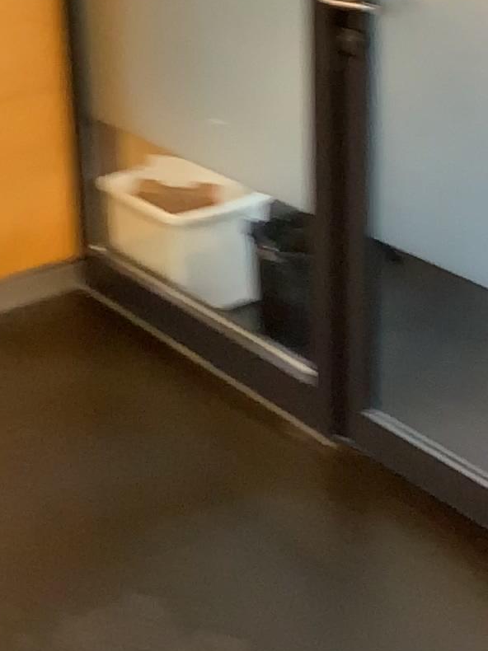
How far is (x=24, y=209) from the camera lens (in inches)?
143

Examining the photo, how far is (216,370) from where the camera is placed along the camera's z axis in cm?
331

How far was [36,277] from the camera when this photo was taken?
369 cm

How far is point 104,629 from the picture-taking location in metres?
2.47

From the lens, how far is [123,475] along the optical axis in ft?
9.60

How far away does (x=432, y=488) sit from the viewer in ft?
9.16

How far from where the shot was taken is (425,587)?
8.33 ft

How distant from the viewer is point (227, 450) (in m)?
3.00

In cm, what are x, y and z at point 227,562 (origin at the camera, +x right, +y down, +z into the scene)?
(-3, 45, 263)

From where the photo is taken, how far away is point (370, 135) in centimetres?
269
